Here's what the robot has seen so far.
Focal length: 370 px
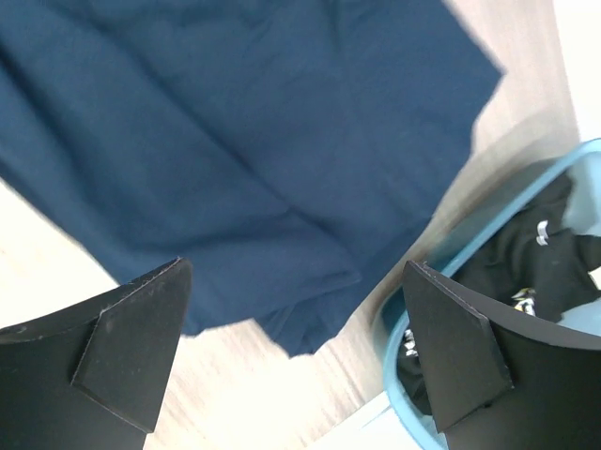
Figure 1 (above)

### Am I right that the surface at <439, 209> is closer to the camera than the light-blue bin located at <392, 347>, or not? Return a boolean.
false

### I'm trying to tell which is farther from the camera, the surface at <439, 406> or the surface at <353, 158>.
surface at <353, 158>

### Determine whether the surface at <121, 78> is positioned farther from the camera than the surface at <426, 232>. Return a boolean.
false

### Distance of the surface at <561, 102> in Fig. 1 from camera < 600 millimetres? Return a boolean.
true

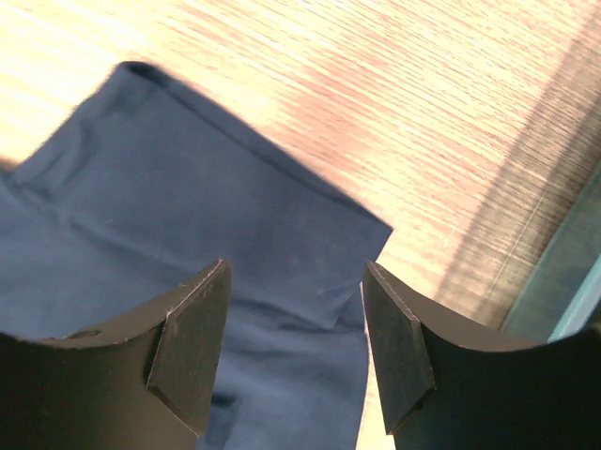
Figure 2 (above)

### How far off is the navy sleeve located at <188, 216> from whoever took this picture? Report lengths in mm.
215

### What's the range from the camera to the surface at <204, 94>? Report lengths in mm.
206

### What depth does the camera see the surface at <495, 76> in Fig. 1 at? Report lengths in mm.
384

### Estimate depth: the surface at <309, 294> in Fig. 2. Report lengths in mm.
226

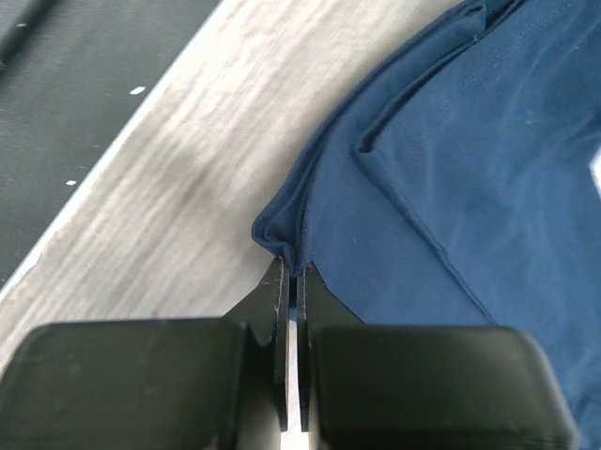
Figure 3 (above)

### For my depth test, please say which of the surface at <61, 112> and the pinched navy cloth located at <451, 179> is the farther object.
pinched navy cloth located at <451, 179>

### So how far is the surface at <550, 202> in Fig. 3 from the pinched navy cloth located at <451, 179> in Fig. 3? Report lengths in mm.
107

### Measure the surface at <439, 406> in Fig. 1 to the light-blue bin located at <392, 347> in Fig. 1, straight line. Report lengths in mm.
210

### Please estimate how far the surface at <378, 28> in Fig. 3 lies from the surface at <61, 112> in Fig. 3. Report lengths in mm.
134

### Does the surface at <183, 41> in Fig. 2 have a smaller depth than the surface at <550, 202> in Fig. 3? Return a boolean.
true

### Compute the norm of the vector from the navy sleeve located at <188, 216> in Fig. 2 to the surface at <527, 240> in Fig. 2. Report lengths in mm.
209

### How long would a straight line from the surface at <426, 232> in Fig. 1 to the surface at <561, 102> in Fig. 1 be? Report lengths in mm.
230

